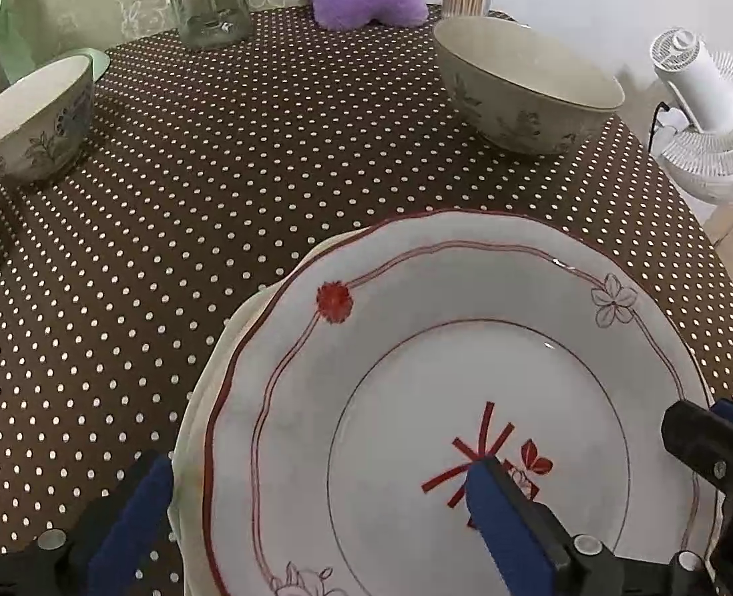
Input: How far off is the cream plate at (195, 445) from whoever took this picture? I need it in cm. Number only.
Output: 9.9
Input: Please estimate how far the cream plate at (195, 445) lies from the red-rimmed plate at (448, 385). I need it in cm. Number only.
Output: 8.4
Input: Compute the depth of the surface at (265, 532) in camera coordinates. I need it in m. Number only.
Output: 0.091
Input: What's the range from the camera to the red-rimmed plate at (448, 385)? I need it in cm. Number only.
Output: 13.7
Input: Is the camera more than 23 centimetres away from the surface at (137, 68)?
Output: Yes.
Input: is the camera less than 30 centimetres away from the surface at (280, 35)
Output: No.
